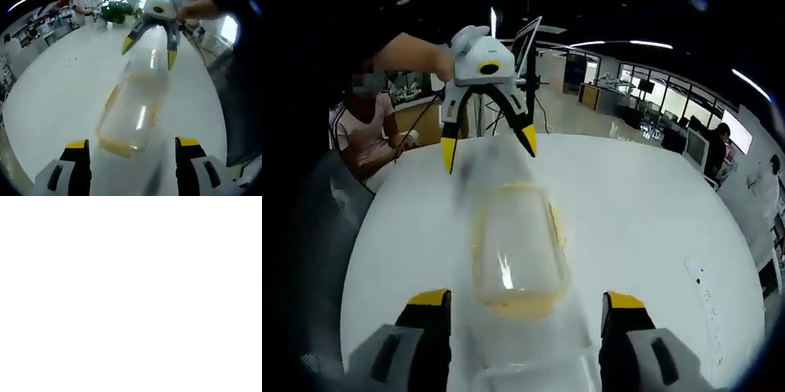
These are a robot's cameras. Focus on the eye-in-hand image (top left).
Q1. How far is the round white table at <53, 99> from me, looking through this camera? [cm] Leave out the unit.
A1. 22.1

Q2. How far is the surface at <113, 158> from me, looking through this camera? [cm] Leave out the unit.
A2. 15.1

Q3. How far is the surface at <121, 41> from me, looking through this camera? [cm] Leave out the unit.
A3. 43.8

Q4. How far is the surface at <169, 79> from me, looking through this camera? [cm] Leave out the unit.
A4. 27.4

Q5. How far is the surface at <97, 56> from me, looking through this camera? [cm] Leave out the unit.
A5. 34.5

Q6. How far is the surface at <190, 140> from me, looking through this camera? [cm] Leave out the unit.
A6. 8.4

